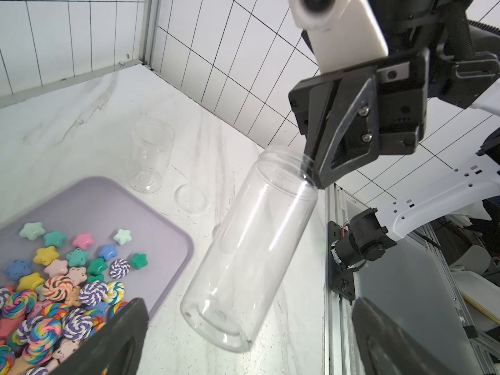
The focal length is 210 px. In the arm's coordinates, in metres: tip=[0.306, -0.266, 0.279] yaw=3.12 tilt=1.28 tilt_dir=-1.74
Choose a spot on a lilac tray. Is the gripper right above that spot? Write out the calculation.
Lilac tray: pixel (96, 208)
Spot straight below the gripper: (155, 372)
Gap right in the image: about -0.147 m
Gap up in the image: about 0.184 m
Image right, in the arm's axes = (cos(yaw), sin(yaw)) = (cos(3.12), sin(3.12)) = (-1.000, 0.022)
Image up, in the arm's axes = (-sin(yaw), cos(yaw)) = (-0.022, -1.000)
Move = gap right * image right + gap up * image up = -0.147 * (-1.000, 0.022) + 0.184 * (-0.022, -1.000) = (0.143, -0.187) m
New position = tip + move = (0.306, -0.266) + (0.143, -0.187) = (0.449, -0.453) m
Distance to move = sqrt(0.143^2 + (-0.187)^2) = 0.235 m
Lined up (within 0.02 m)? 0.235 >= 0.02, so no
